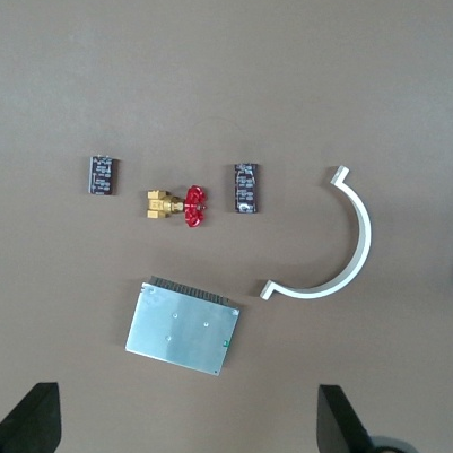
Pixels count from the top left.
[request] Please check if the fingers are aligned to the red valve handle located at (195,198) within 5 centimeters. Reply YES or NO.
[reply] NO
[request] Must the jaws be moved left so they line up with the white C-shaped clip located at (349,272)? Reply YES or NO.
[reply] NO
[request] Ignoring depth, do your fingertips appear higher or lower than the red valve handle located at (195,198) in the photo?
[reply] lower
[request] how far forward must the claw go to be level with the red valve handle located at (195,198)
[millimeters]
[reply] 381
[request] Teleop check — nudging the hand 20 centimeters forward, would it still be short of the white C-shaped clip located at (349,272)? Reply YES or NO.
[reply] YES
